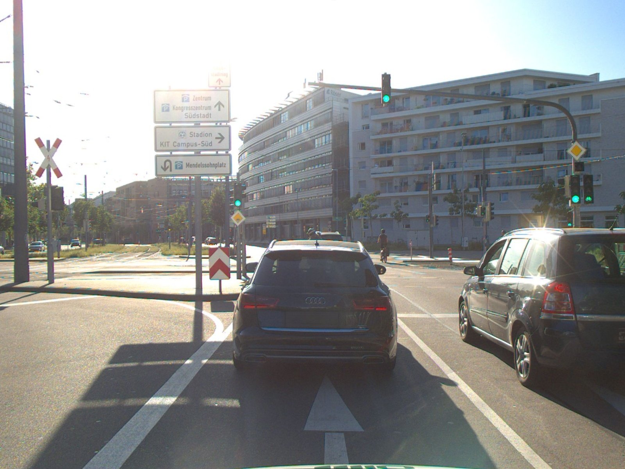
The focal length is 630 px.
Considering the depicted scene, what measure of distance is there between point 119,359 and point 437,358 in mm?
3968

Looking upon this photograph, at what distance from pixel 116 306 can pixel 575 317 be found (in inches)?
417

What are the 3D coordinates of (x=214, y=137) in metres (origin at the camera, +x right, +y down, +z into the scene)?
(-2.55, -2.40, 16.50)

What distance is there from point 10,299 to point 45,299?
85 cm

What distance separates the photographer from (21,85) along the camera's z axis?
21824 mm

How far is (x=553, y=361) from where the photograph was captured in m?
6.02

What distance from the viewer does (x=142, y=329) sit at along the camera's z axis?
1048 cm

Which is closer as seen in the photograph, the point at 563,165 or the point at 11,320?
the point at 11,320

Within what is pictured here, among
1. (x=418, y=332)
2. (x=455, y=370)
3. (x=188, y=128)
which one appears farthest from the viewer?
(x=188, y=128)

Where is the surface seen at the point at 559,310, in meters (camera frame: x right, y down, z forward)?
(2.34, 0.68, 5.90)

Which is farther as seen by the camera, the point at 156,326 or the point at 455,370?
the point at 156,326

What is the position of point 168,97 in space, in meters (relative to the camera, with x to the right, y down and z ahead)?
(-3.74, -3.39, 16.52)

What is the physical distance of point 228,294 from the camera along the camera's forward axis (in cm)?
1555

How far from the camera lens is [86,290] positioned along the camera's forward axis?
1825 centimetres

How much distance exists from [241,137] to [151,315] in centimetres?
598

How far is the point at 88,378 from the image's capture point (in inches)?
280

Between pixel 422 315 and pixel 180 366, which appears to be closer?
pixel 180 366

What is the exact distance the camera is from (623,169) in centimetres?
7366

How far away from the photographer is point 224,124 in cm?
1687

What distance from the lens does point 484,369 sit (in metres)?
7.28

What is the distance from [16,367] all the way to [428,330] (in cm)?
601

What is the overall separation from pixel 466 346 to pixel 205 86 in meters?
10.9

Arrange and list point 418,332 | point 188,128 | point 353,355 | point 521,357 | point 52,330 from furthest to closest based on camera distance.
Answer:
point 188,128, point 52,330, point 418,332, point 521,357, point 353,355
